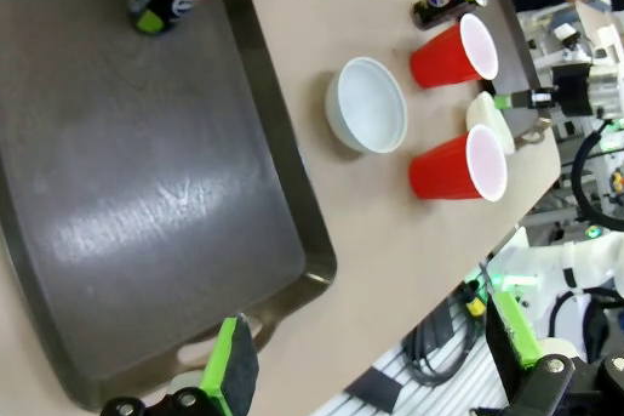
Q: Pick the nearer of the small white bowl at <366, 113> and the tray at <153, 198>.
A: The tray is the nearer one.
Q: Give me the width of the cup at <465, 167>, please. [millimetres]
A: 79 mm wide.
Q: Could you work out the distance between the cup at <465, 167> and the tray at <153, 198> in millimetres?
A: Around 346 mm.
